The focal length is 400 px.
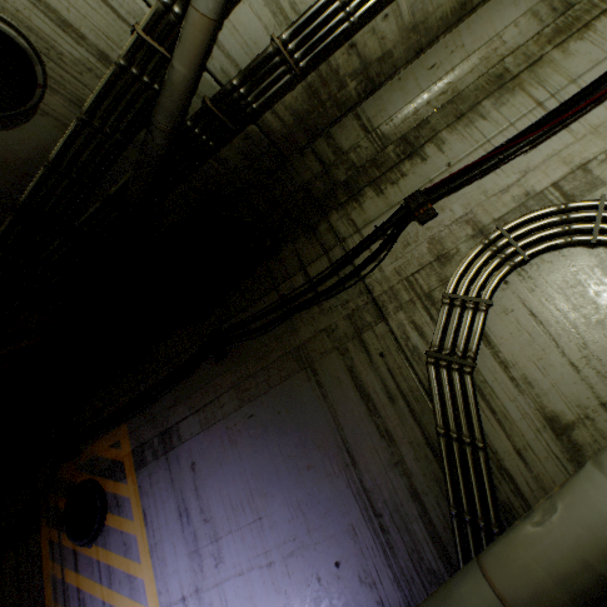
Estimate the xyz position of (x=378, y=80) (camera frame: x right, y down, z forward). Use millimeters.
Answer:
(844, -2508, 4503)

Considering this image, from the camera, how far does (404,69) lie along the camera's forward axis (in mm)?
4511

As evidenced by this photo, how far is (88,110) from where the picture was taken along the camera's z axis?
3432 mm

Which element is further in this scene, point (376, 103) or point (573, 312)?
point (376, 103)

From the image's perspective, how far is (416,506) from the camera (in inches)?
144

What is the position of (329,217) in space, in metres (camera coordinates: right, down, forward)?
(0.32, -1.07, 4.96)

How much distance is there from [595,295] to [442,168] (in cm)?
197

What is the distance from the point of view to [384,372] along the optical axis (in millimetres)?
4129

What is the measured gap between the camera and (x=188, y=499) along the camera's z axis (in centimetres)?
484

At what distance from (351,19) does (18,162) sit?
3377 mm

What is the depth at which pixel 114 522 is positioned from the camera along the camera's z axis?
17.4 ft

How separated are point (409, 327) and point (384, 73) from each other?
283 cm

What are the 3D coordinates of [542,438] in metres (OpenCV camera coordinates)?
(1.98, 1.12, 3.36)

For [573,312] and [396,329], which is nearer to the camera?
[573,312]

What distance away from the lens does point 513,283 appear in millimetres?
3777

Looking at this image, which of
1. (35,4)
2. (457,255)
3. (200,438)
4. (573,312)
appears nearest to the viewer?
(35,4)

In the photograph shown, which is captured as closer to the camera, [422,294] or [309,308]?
[422,294]

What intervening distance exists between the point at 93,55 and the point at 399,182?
321cm

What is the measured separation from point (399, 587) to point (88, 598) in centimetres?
419

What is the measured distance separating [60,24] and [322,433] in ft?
13.9

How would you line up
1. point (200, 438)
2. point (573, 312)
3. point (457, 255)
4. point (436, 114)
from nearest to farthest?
point (573, 312) < point (457, 255) < point (436, 114) < point (200, 438)

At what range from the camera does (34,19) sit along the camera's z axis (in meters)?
2.91

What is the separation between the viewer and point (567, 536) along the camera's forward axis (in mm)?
2193
